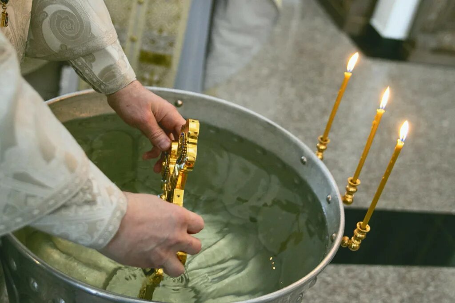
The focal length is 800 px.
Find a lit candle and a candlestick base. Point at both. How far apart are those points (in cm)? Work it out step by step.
Lit candle: pixel (366, 149), depth ≈ 119.3 cm
Candlestick base: pixel (355, 238), depth ≈ 115.9 cm
Gap in the image plane ≈ 13.1 cm
Depth gap = 119.3 - 115.9 = 3.4 cm
Total distance = sqrt(gap in the image plane^2 + depth gap^2) = sqrt(13.1^2 + 3.4^2) = 13.5 cm
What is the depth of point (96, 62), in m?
1.229
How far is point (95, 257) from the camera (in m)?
1.130
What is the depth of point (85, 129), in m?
1.293
